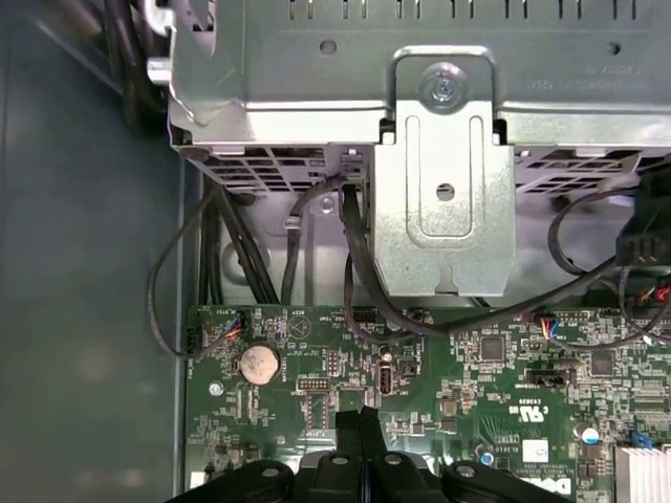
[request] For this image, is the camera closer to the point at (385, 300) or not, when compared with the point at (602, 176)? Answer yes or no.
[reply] Yes.
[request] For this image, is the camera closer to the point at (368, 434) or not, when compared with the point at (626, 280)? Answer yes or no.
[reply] Yes.
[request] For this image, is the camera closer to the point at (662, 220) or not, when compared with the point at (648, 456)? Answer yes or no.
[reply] Yes.
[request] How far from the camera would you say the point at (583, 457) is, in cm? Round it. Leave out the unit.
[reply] 22
